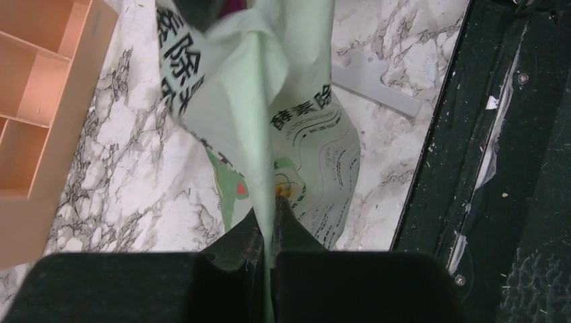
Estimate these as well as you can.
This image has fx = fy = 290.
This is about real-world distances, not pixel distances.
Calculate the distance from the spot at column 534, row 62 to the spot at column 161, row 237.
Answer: 482 mm.
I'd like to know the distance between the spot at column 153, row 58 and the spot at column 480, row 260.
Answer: 453 mm.
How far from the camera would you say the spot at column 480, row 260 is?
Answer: 323 mm.
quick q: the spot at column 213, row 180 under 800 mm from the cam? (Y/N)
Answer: Y.
